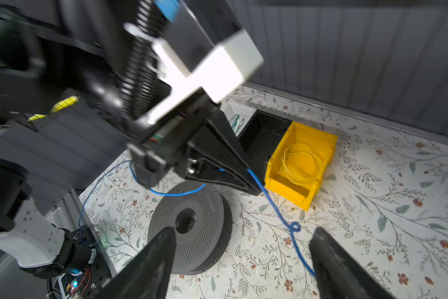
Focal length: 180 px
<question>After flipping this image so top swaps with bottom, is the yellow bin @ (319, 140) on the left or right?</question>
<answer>Right</answer>
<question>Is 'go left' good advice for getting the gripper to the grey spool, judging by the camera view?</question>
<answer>Yes</answer>
